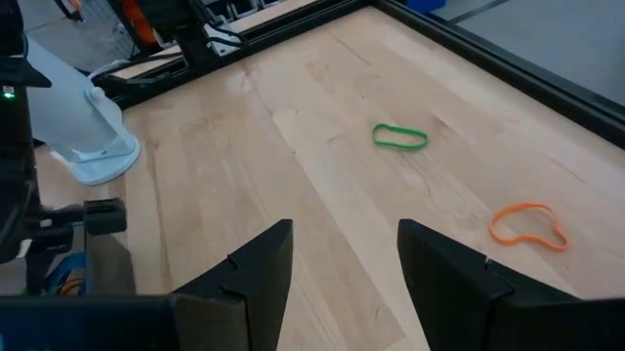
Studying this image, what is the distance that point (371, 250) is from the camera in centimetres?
31.6

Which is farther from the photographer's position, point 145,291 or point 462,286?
point 145,291

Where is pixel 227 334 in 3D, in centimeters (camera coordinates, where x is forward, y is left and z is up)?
(5.0, 1.4, -2.5)

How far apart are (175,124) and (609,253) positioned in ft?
1.86

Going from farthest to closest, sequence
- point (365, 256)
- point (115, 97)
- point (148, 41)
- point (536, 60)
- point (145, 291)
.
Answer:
point (148, 41) > point (536, 60) > point (115, 97) > point (145, 291) > point (365, 256)

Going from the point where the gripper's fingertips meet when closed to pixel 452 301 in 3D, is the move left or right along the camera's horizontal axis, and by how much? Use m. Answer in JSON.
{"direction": "right", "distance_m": 0.021}

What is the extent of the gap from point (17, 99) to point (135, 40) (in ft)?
7.98

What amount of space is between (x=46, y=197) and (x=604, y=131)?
2.408 feet

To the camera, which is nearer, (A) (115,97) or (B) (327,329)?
(B) (327,329)

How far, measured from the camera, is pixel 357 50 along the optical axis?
55.3 cm

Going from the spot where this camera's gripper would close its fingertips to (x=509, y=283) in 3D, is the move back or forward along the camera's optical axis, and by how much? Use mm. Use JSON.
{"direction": "back", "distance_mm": 46}

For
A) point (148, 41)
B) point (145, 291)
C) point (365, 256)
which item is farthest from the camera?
point (148, 41)

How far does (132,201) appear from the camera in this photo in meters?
0.43

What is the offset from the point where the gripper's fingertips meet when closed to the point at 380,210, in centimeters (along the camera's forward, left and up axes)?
(23.4, -6.1, -1.7)

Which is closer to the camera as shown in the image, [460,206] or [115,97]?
[460,206]

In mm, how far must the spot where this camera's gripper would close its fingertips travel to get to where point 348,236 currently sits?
226

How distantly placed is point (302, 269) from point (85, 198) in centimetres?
35.2

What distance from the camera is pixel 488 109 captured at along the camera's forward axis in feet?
1.31

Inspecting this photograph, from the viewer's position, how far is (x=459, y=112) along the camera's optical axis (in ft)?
1.34

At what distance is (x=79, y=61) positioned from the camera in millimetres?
2792

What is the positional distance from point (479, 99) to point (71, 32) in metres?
4.27

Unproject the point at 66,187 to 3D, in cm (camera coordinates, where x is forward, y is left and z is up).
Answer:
(48.0, 37.8, -1.5)

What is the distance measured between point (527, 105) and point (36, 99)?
0.58 meters

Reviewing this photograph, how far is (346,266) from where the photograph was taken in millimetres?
311

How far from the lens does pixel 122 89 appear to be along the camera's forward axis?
0.57 metres

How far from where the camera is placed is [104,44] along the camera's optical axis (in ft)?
8.96

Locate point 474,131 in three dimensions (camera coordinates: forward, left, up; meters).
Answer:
(0.384, -0.194, 0.057)
